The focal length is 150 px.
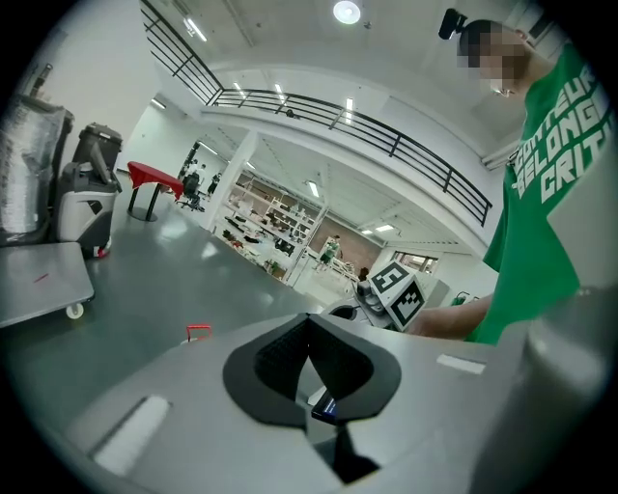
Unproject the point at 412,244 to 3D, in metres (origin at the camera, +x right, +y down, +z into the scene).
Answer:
(4.012, -0.094, 4.867)

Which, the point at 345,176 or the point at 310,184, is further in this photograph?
the point at 310,184

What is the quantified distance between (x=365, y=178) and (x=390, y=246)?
4.662m

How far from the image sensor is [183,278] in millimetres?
1294

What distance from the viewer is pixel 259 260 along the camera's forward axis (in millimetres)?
3208

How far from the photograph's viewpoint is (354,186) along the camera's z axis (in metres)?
3.450

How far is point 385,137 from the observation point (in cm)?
226.9

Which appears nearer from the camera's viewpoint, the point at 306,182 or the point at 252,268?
the point at 252,268

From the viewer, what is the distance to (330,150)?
2241 millimetres

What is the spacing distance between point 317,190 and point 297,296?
3.287m

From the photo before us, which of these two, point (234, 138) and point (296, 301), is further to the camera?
point (234, 138)

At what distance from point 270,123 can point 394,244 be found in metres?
6.290

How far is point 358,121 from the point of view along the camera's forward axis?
91.65 inches

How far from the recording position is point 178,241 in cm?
184.3

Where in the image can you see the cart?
(39,284)

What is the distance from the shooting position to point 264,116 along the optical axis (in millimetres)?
2352

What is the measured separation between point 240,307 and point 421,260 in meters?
5.576

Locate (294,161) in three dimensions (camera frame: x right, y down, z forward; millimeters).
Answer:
(-352, -2460, 3843)
